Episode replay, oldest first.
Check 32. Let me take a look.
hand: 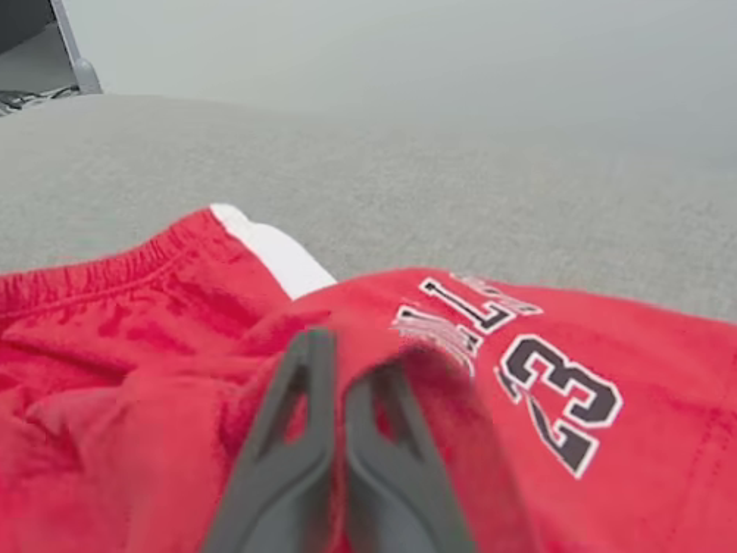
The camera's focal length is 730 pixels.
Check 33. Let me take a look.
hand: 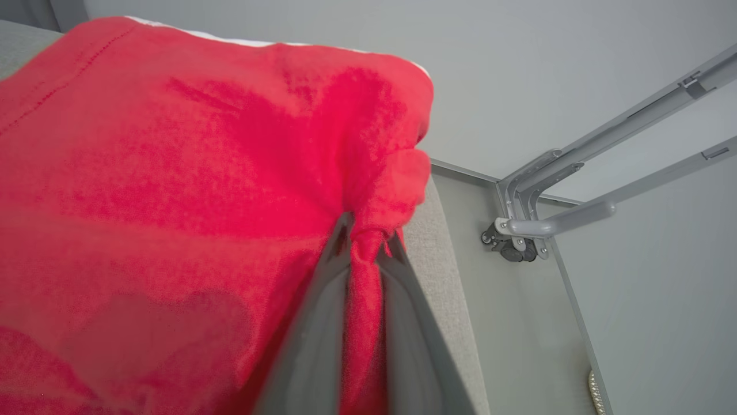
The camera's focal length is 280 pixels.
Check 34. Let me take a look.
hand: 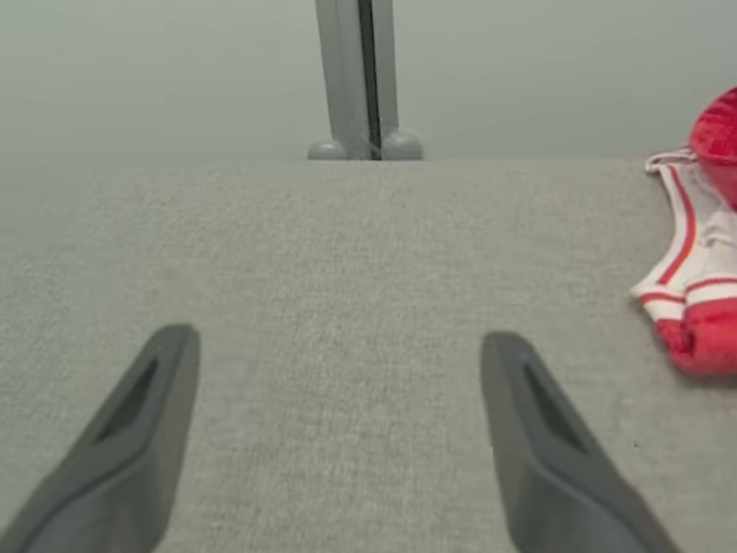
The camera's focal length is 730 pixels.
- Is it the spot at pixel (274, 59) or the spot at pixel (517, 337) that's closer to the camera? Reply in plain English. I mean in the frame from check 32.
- Looking at the spot at pixel (274, 59) and the spot at pixel (517, 337), the camera sits closer to the spot at pixel (517, 337).
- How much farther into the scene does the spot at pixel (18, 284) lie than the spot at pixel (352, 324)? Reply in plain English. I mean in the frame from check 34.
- The camera's distance to the spot at pixel (18, 284) is greater than its distance to the spot at pixel (352, 324) by 0.043 metres.
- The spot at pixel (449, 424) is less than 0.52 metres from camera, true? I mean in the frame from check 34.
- Yes
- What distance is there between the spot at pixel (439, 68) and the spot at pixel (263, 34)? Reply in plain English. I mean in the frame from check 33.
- The estimated distance from the spot at pixel (263, 34) to the spot at pixel (439, 68) is 0.300 metres.
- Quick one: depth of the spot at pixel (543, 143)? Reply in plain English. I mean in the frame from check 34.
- The estimated depth of the spot at pixel (543, 143) from the camera is 0.687 metres.
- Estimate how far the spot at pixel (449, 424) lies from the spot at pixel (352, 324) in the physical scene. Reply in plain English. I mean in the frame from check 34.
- The estimated distance from the spot at pixel (449, 424) to the spot at pixel (352, 324) is 0.060 metres.
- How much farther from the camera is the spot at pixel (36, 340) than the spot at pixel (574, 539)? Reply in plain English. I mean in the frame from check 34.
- From the viewpoint, the spot at pixel (36, 340) is farther than the spot at pixel (574, 539) by approximately 0.191 metres.
